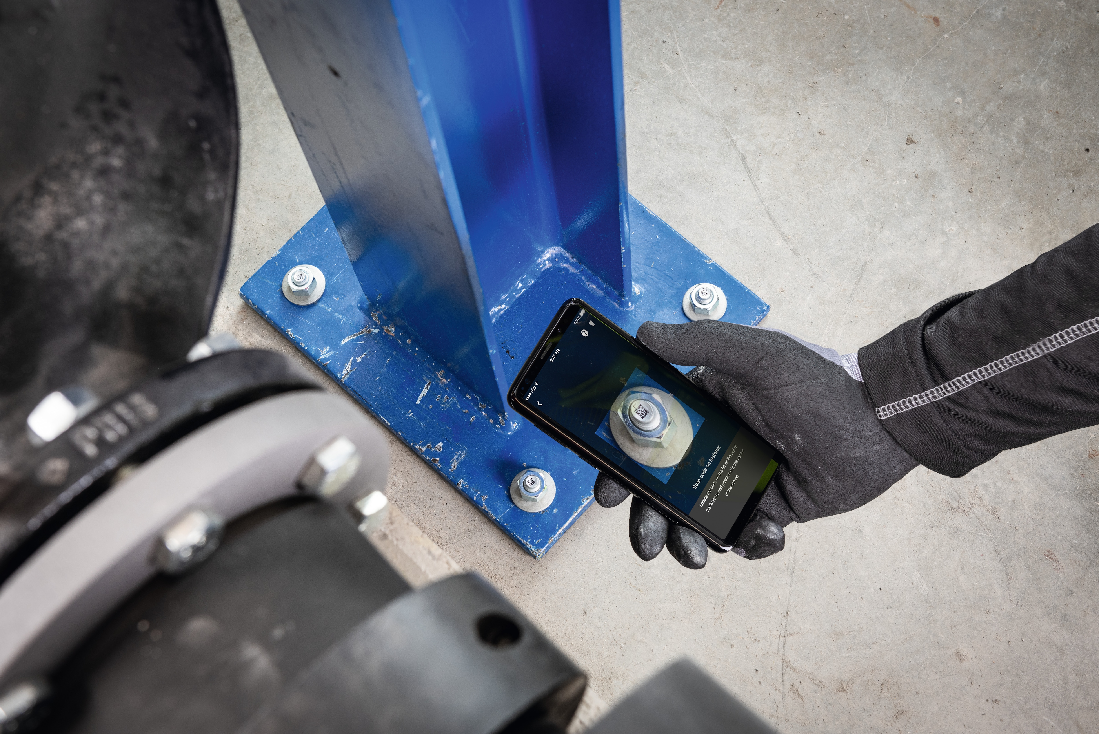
### Depth check: which is nearer the camera, the blue base plate or the jacket cuff?
the jacket cuff

### Which has the lower depth value, the smartphone or pixel (311, 303)?
the smartphone

### From this vantage point, how far off is the black work glove, in mm?
~563 mm

### Tell me whether pixel (398, 623) is closer to the camera than pixel (756, 360). (Y/N)
Y

### What is the depth value of pixel (161, 400), in mm?
~294 mm

